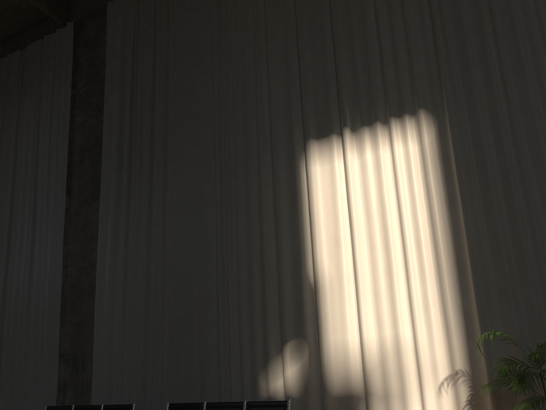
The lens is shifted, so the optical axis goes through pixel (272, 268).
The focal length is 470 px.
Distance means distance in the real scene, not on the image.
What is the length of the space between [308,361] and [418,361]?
142cm

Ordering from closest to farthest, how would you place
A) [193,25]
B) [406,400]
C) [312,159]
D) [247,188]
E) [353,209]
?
[406,400] < [353,209] < [312,159] < [247,188] < [193,25]

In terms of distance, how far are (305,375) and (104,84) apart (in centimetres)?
716

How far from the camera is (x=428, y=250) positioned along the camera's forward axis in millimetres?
5856

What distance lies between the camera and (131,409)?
21.5 feet

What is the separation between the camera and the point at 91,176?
29.9 ft

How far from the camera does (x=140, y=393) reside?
7.39m

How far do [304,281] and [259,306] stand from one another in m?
0.78

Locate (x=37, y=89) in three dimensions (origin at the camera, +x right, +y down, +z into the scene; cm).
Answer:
(-511, -387, 1014)

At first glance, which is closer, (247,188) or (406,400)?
(406,400)

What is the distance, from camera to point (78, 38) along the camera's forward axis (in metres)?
10.1

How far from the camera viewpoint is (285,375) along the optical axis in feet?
20.8

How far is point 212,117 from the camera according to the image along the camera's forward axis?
7.82 m

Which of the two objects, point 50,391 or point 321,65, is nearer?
point 321,65

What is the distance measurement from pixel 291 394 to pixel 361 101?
4.17 metres

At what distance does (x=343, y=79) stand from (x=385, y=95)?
68cm

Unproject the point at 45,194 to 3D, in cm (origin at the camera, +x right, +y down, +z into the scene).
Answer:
(-456, -149, 939)

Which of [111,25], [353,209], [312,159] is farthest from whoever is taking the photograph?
[111,25]

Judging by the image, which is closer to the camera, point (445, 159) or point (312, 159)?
point (445, 159)

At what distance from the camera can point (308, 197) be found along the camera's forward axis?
6.80m

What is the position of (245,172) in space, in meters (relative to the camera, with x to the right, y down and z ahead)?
(-0.43, -1.49, 7.32)

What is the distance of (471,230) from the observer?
18.6 ft

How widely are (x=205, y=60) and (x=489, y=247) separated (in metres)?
5.63
